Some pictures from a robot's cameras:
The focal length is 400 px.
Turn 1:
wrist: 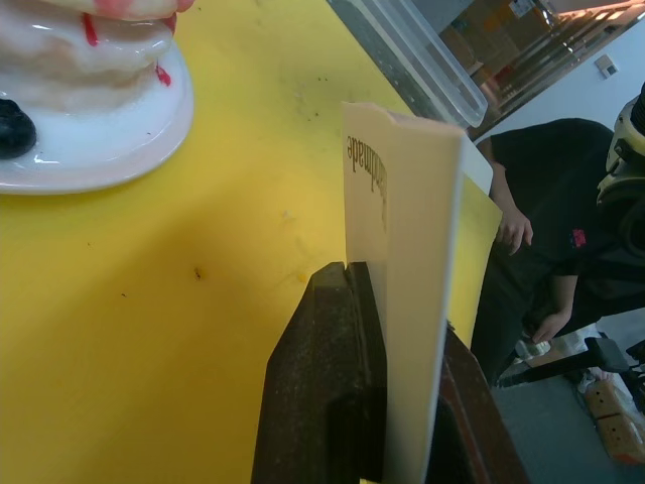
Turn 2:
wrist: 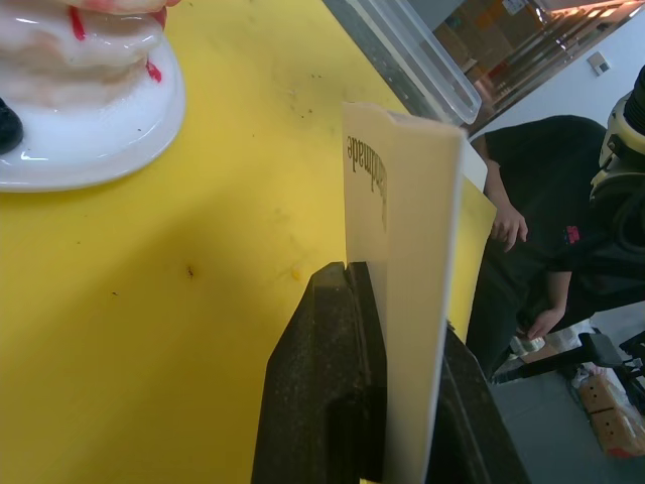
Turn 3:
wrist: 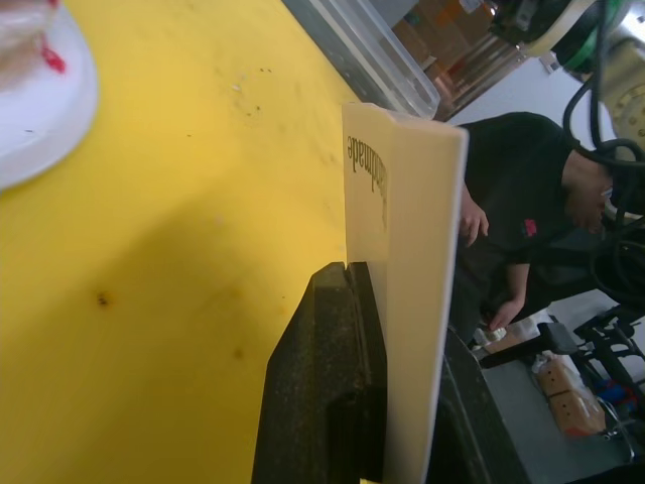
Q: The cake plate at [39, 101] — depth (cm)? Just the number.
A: 11.0
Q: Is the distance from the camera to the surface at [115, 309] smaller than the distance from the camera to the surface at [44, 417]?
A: no
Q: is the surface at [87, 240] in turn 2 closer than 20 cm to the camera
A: yes
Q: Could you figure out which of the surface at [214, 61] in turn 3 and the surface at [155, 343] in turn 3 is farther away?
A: surface at [214, 61] in turn 3
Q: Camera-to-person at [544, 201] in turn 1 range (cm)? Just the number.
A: 90.6
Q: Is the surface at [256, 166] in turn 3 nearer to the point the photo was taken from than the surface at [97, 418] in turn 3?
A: no
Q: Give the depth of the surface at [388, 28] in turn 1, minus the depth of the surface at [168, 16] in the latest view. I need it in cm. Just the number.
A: 18.3
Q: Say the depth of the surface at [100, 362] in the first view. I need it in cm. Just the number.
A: 9.3
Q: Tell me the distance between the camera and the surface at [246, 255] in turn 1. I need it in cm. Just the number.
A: 13.8
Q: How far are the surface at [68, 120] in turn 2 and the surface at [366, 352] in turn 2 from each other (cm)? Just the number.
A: 10.1
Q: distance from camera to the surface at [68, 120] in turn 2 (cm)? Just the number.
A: 10.7
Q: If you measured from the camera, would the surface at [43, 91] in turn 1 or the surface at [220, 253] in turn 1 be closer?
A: surface at [43, 91] in turn 1
